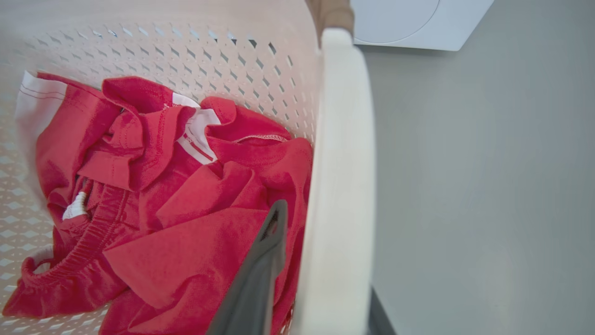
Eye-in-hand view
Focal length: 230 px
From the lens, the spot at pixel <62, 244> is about 6.3 inches away.
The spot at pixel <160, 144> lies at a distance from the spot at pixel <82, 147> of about 2.2 inches.
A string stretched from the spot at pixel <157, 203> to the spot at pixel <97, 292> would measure 3.0 inches.
